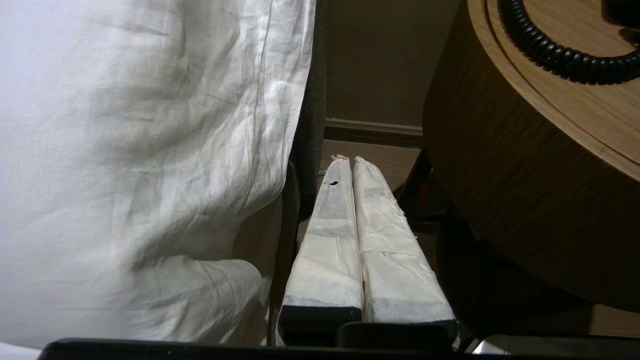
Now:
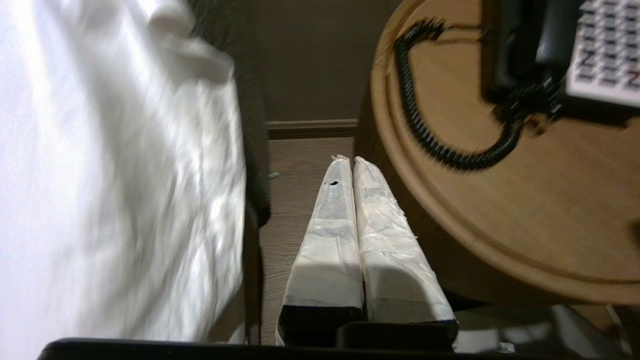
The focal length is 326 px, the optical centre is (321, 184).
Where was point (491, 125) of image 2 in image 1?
[618, 44]
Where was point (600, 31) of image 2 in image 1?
out of view
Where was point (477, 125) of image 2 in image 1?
[599, 42]
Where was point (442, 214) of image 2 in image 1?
[556, 117]
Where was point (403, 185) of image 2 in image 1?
[502, 88]
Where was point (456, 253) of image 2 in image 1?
[569, 183]
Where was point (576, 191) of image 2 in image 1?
out of view
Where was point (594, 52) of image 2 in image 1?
out of view
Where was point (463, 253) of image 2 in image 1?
[581, 178]
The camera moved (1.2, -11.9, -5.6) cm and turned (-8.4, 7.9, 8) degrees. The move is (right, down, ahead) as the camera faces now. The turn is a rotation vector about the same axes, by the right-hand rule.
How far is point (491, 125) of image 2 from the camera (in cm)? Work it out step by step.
Match in image 1: (618, 44)
Lens distortion: small
Corrected for the turn = (618, 44) rotated by (8.4, -7.9, -8) degrees = (540, -35)
Parallax in y = -35 - 125 = -160 px
Pixels from centre = -35 - 184 = -219 px
Depth = (focal length * move down - pixels from centre * move ahead) / parallax = (326 * (-11.9) - (-219) * (-5.6)) / (-160) = (-3879.4 - 1226.4) / (-160) = -5105.8 / (-160) = 31.9 cm
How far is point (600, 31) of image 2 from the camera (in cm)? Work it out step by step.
Match in image 1: out of view, so can't triangulate
Depth ~ 30.9 cm
